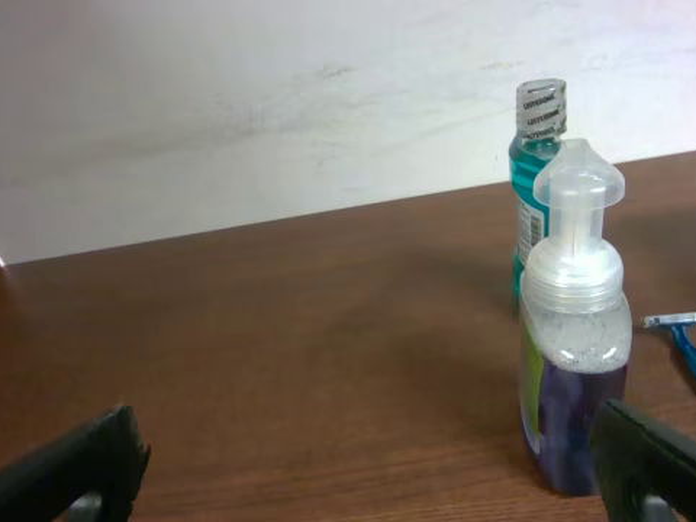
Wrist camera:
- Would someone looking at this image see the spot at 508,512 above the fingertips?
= no
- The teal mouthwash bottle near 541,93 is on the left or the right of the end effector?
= right
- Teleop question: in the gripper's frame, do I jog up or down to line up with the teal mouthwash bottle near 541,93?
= up
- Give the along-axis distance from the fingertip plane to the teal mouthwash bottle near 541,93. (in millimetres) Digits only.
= 257
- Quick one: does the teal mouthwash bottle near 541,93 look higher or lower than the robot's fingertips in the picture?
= higher
